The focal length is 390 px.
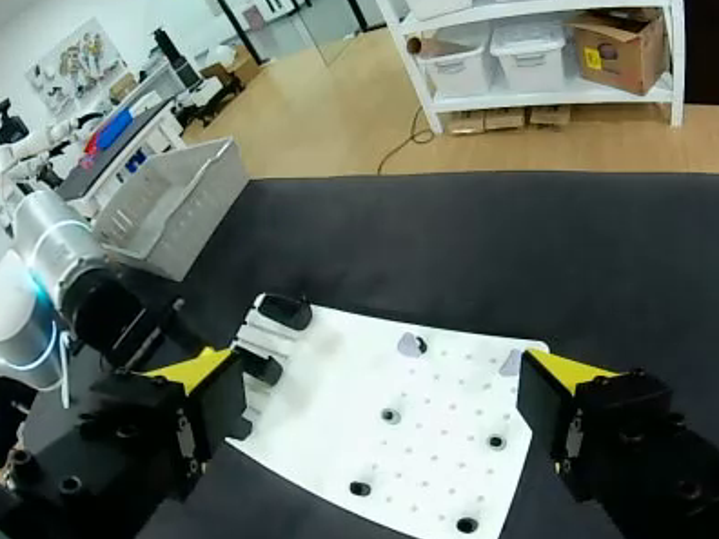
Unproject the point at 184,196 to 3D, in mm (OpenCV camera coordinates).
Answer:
(-251, -96, 501)

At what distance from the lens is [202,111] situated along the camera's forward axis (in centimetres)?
344.4

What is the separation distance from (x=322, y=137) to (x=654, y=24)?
6.235 ft

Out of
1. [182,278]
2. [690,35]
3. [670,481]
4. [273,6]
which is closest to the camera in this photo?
[670,481]

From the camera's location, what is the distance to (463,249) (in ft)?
1.109

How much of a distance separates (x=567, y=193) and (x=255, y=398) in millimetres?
348

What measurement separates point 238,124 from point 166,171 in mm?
2624

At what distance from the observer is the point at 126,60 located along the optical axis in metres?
3.594

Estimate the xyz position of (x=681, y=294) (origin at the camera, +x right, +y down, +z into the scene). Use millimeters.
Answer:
(238, 28, 213)

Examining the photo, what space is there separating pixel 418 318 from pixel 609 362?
0.520 ft

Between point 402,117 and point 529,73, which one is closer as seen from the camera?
point 529,73

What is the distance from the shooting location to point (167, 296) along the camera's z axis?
523mm

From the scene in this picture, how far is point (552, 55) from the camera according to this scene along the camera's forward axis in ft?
3.830

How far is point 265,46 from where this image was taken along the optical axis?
3.784m

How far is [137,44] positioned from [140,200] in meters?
4.569

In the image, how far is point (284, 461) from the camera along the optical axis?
0.287m

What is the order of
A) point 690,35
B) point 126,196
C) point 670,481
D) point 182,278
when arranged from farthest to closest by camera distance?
point 690,35 > point 126,196 > point 182,278 > point 670,481

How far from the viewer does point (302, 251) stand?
44.2cm

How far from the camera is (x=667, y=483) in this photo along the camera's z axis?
0.041 metres

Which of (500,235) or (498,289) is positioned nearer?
(498,289)

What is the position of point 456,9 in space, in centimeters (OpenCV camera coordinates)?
(35.4, -97.6, 117.6)

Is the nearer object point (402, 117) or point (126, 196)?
point (126, 196)

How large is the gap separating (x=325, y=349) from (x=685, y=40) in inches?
66.10
